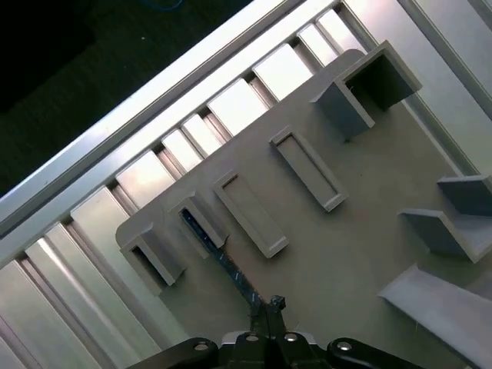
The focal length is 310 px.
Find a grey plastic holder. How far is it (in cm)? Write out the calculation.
Pixel: (289, 142)
Edges: (280, 132), (338, 204)
Size in pixels = √((338 - 280)² + (204 - 132)²) = 92 px
Real size ≈ 5.7 cm
Depth = focal length · real size / size in pixels = 310 · 5.7 / 92 = 19.2 cm
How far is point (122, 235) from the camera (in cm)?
20.0
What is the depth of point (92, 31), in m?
1.029
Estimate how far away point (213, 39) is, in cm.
20.6
